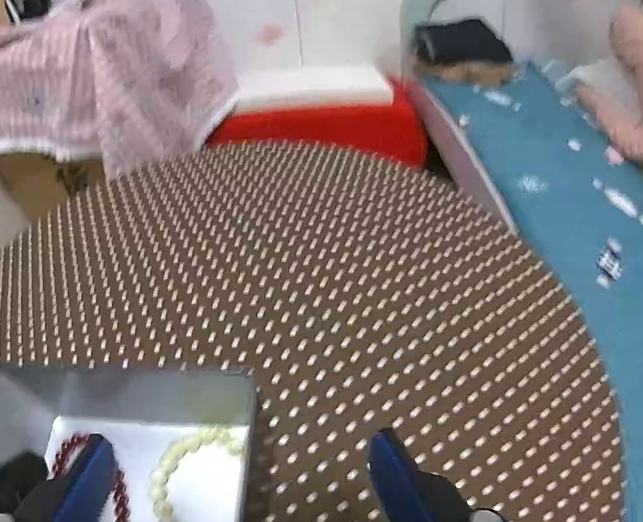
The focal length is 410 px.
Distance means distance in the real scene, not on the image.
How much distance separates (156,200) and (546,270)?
34.1 cm

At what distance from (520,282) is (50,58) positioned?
0.91 meters

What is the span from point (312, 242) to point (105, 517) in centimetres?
23.3

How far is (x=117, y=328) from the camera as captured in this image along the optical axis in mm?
260

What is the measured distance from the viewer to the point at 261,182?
37.0cm

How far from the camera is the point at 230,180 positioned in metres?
0.38

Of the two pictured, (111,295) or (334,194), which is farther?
(334,194)

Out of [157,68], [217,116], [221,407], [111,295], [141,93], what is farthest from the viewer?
[217,116]

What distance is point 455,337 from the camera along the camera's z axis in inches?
9.83

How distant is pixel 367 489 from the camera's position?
0.19m

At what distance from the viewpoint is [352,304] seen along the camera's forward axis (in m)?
0.27

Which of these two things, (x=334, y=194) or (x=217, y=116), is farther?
(x=217, y=116)

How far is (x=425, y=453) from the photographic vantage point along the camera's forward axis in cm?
19.8

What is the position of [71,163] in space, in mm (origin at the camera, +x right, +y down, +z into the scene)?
(-612, -277, 893)

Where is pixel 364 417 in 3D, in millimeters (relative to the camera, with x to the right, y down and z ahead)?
(25, 84, 214)

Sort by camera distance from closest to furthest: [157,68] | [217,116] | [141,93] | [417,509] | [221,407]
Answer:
[417,509], [221,407], [141,93], [157,68], [217,116]

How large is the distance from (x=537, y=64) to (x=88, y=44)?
1.60 m

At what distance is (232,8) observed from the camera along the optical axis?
1.30m

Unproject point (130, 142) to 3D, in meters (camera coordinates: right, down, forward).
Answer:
(-0.398, -0.276, 0.811)

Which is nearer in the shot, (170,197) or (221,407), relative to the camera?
(221,407)

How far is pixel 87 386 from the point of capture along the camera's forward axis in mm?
173

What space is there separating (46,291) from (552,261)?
0.79 m

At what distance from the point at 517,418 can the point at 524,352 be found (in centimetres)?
4.7
